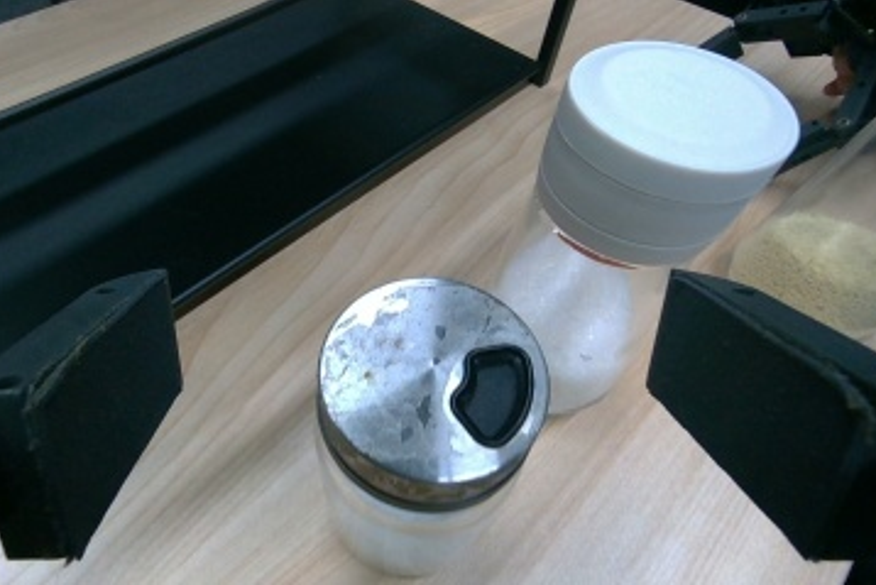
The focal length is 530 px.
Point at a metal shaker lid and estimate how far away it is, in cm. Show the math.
Pixel: (434, 373)
Edge pixels: (319, 394), (546, 394)
Size in the image = 546 - 319 = 227 px
Real size: about 4.8 cm
Distance from the camera = focal length * real size / size in the image = 530 * 4.8 / 227 = 11.2 cm
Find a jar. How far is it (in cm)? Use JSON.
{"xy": [676, 128], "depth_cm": 12.0}
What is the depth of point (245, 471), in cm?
19.7
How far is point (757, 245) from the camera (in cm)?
23.8
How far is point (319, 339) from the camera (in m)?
0.231
